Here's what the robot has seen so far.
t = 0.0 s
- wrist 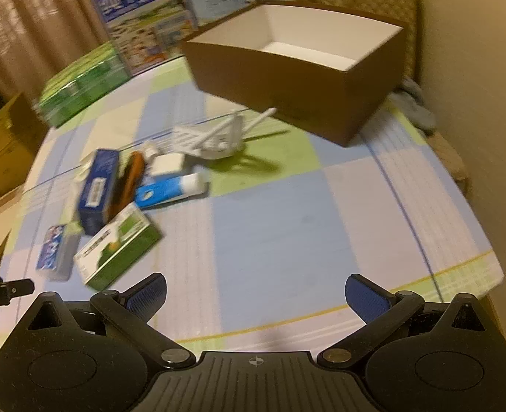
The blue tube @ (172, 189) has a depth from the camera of 34.3 centimeters.
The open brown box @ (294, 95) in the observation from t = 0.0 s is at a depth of 35.0 centimeters.
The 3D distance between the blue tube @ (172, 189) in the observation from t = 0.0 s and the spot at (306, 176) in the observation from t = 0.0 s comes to 17.0 centimeters.
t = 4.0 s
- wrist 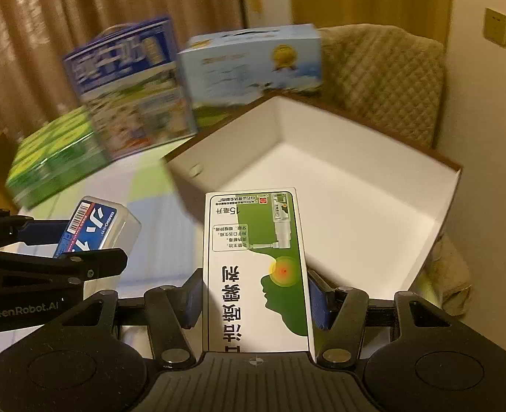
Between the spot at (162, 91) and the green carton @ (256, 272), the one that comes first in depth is the green carton @ (256, 272).
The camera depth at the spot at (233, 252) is 12.5 centimeters.
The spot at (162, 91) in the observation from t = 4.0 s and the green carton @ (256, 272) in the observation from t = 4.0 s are 49.9 centimeters apart.
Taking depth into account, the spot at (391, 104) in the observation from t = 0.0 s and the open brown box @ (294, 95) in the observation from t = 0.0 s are 17.3 centimeters apart.
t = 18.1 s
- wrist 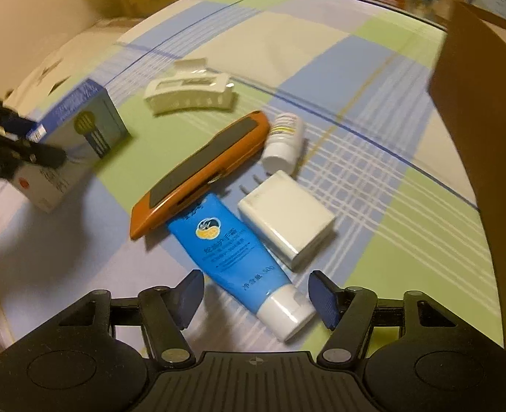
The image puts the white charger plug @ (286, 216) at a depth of 16.1 centimeters.
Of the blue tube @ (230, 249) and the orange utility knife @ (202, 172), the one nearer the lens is the blue tube.
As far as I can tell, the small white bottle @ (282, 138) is 19.5 centimeters from the camera.
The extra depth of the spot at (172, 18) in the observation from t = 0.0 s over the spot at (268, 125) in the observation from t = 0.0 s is 14.6 centimeters.
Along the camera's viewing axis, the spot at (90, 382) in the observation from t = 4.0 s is 4.1 centimeters out.
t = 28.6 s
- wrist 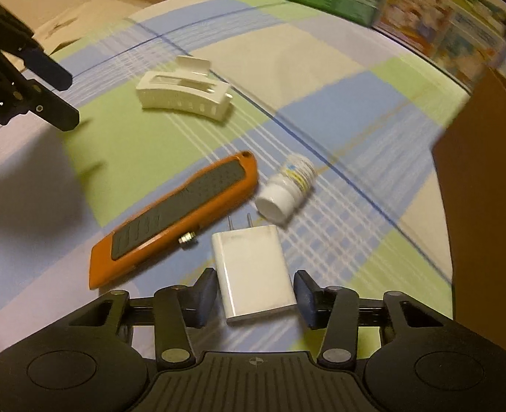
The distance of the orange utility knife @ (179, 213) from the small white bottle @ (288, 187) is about 7.2 centimeters.
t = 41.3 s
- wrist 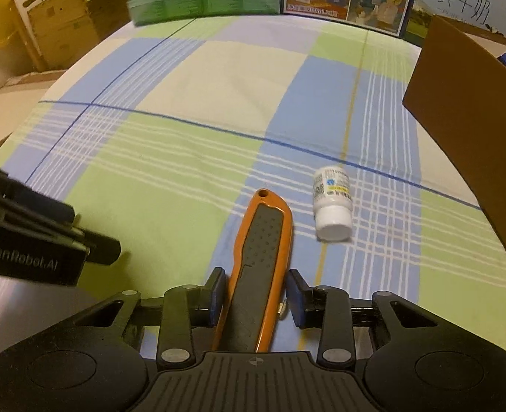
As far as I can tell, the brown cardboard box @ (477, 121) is 17.3 centimeters from the camera.
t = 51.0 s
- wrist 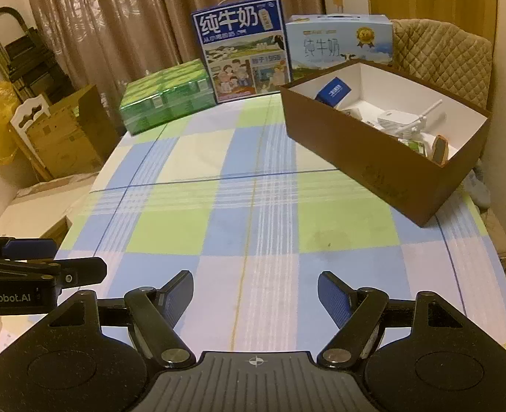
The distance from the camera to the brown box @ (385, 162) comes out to 35.7 centimeters.
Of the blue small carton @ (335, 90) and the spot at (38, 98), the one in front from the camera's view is the blue small carton @ (335, 90).
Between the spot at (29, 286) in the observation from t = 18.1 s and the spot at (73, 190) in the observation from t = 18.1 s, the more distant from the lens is the spot at (73, 190) in the observation from t = 18.1 s.
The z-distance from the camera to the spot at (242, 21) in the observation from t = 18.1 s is 34.0 centimeters.
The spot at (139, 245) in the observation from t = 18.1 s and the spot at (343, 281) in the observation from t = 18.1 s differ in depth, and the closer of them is the spot at (343, 281) in the observation from t = 18.1 s.
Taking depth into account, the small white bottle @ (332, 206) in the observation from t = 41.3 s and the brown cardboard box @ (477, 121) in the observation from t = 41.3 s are 16.4 centimeters apart.
